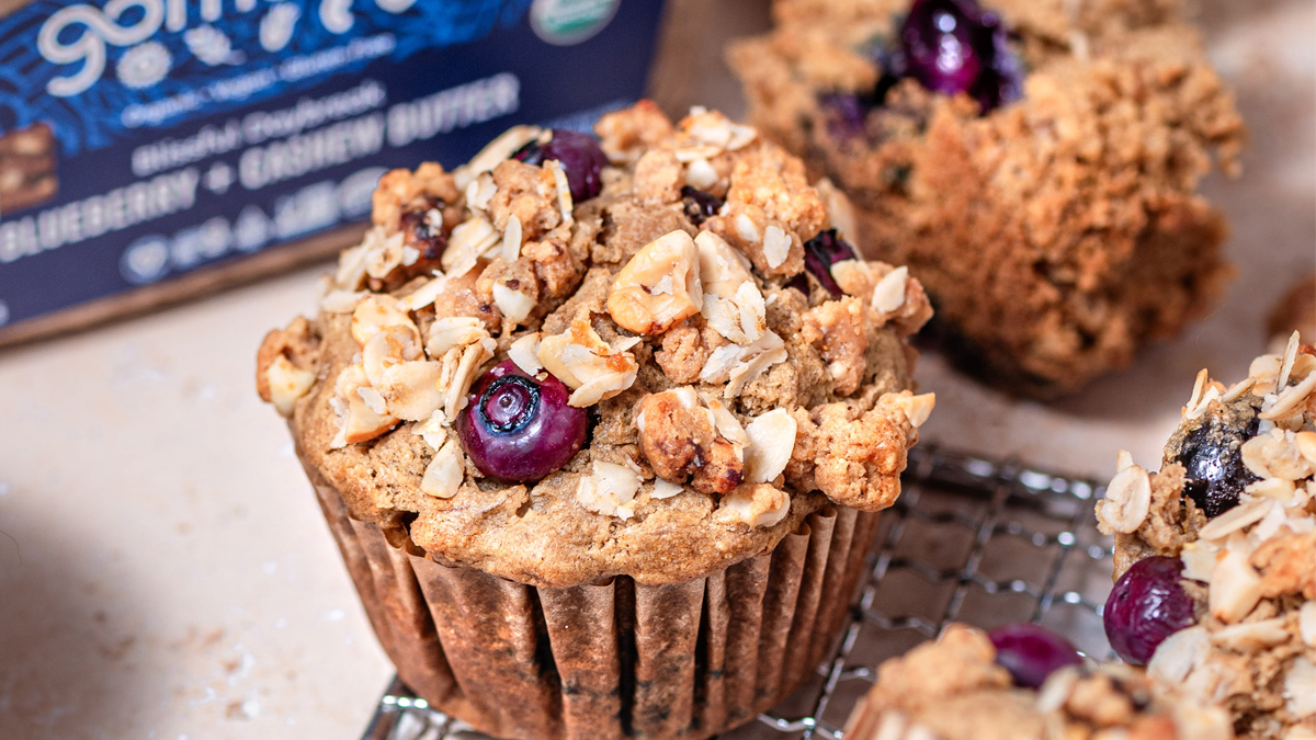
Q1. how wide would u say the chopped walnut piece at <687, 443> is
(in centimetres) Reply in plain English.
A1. To fit around the chopped walnut piece at <687, 443>, the fingers should spread 1cm.

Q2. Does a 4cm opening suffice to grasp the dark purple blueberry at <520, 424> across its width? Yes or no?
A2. yes

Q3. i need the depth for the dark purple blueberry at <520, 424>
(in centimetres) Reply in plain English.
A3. Looking through the camera, the dark purple blueberry at <520, 424> is about 21cm away.

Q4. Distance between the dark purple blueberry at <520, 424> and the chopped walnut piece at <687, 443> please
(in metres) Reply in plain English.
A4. The segment joining the dark purple blueberry at <520, 424> and the chopped walnut piece at <687, 443> has a length of 0.02m.

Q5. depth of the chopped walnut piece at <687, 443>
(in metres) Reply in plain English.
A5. In camera coordinates, the chopped walnut piece at <687, 443> has a depth of 0.21m.

